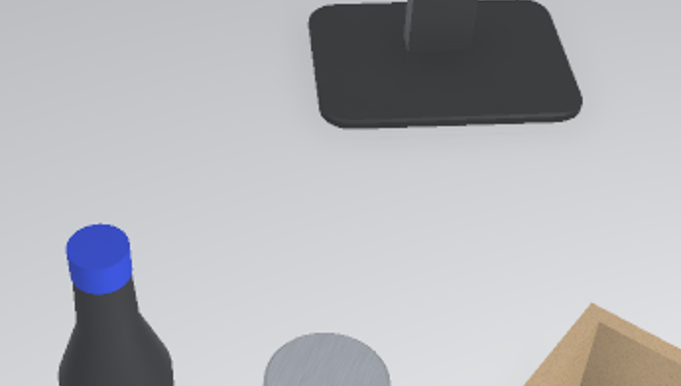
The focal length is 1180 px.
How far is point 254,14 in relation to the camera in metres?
1.089

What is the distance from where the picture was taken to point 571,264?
0.874 meters

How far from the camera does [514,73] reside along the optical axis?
1.022m

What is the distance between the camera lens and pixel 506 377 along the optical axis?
2.607ft

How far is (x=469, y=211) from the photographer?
2.985 ft
